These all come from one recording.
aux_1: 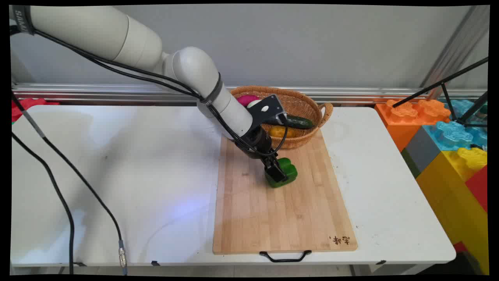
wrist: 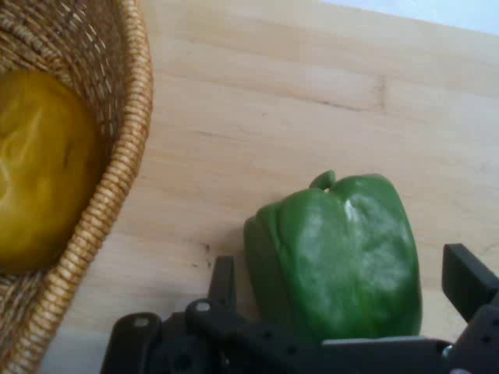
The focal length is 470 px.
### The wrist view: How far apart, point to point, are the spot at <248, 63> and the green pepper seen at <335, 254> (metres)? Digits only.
0.141

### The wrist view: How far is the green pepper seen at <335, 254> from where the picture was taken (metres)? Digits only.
0.192

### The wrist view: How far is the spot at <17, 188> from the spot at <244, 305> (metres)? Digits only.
0.119

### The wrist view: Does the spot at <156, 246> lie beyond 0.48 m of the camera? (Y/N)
N

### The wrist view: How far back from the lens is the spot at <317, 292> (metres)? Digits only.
0.189

